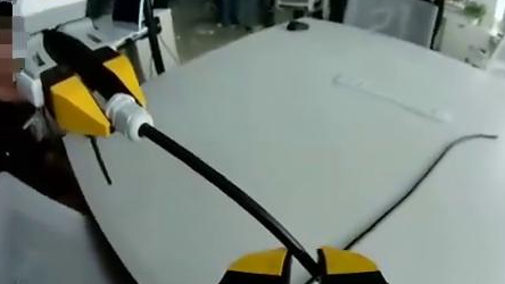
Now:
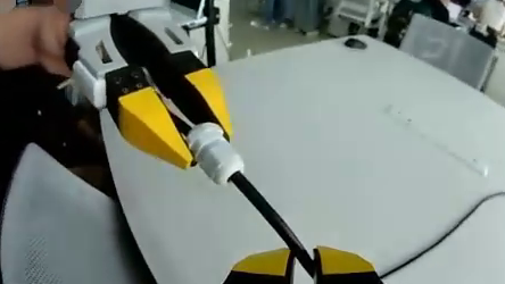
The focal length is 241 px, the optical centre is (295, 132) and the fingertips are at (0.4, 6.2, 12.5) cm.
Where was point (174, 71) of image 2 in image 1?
[95, 62]
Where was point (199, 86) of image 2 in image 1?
[114, 69]
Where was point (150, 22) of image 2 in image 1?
[75, 31]
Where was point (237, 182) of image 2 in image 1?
[157, 140]
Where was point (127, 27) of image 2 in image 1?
[56, 37]
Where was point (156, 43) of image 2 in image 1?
[79, 44]
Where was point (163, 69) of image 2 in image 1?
[85, 63]
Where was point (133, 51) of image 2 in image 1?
[62, 54]
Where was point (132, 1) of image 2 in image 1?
[59, 16]
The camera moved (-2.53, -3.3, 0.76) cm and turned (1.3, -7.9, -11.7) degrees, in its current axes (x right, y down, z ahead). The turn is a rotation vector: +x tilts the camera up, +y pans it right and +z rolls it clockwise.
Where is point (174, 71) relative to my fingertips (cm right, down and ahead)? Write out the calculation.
In image 1: (95, 62)
Lens distortion: too large to triangulate
Estimated depth ≈ 13.5 cm
Right of the camera ≈ -7.7 cm
Down from the camera ≈ -3.9 cm
Offset = (right, down, depth) − fingertips = (-7.7, -3.9, 13.5) − (0.4, 6.2, 12.5) = (-8.1, -10.1, 1.0) cm
Would closing now pinch that exact spot? no
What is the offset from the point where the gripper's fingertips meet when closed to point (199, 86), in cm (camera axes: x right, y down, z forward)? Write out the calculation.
In image 1: (114, 69)
Lens distortion: too large to triangulate
Estimated depth ≈ 13.6 cm
Right of the camera ≈ -5.8 cm
Down from the camera ≈ -2.8 cm
Offset = (right, down, depth) − fingertips = (-5.8, -2.8, 13.6) − (0.4, 6.2, 12.5) = (-6.2, -9.0, 1.1) cm
Would closing now pinch that exact spot? no
